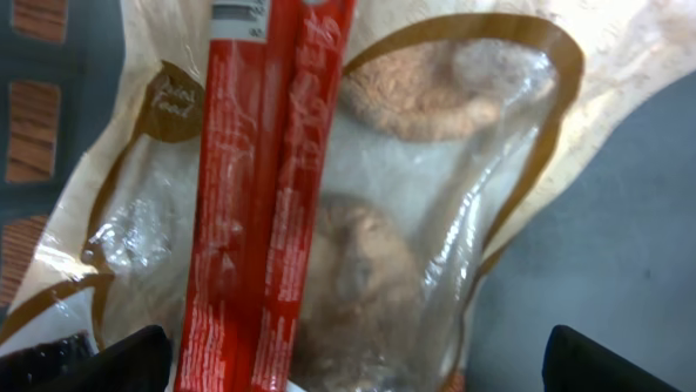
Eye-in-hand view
Could you estimate how far the red-edged packet @ (x=328, y=17) is from the fingertips of the gripper?
A: 1.4 in B: 3.0 in C: 0.3 in D: 0.6 in
B: 3.0 in
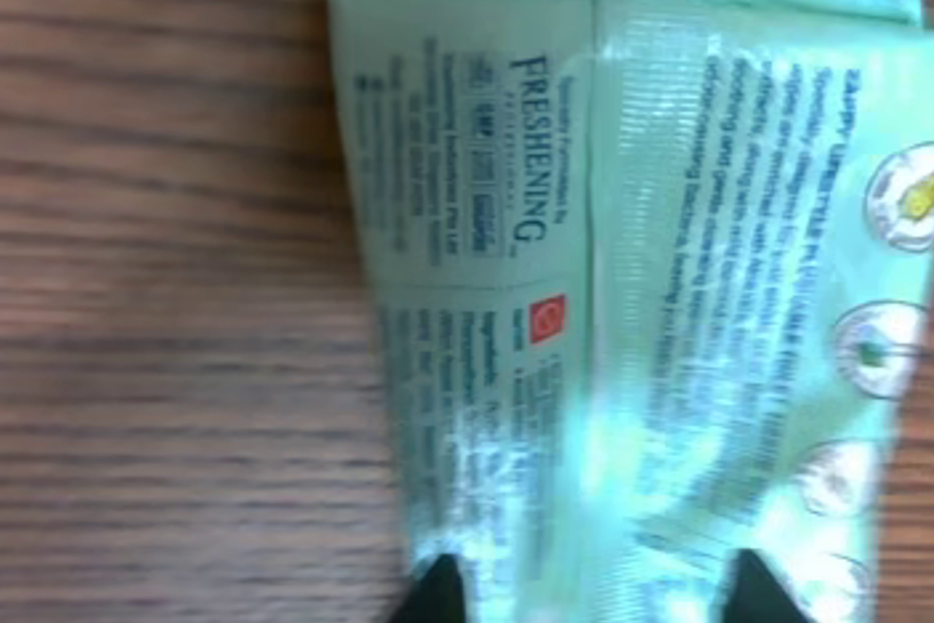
Could you estimate how far the small packet @ (x=653, y=118) is from the fingertips of the gripper?
A: 6.3 in B: 3.6 in C: 1.2 in D: 2.1 in
D: 2.1 in
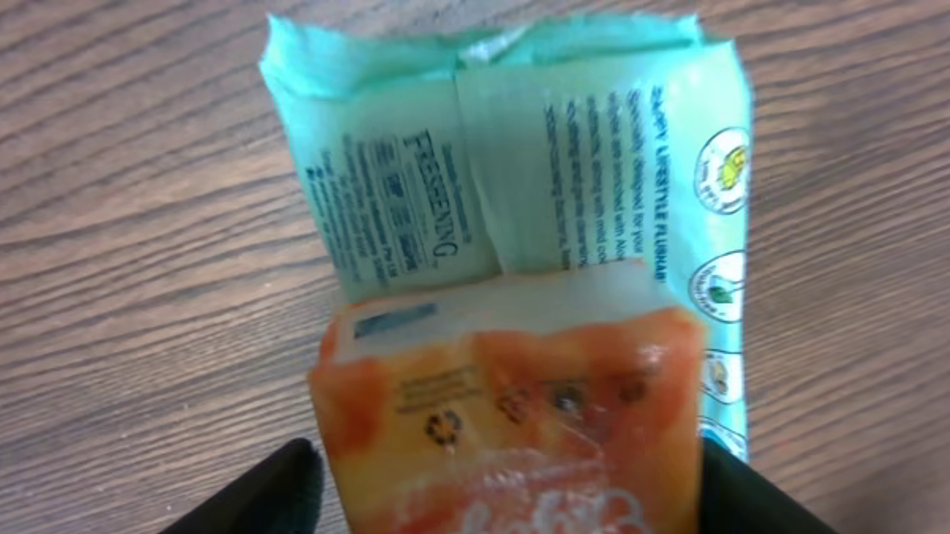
Could you estimate how far the small packet @ (x=508, y=403) is from the fingertips of the gripper?
A: 0.8 in B: 1.2 in
B: 1.2 in
